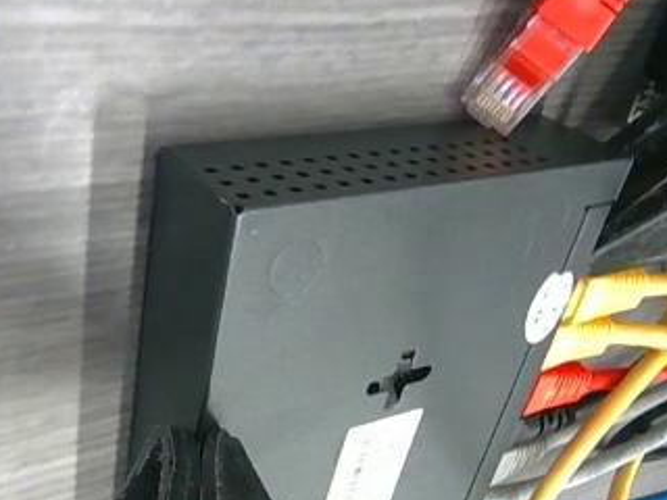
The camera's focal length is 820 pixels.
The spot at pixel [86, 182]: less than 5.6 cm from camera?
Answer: Nope.
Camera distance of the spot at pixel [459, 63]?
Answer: I'd estimate 17.5 cm.
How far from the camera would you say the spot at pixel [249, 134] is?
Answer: About 15.0 cm.
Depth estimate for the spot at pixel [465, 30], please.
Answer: Estimated at 17.1 cm.
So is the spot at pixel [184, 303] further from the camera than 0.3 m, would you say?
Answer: Nope.
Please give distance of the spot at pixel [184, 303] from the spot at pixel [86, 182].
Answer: Just about 2.6 cm.
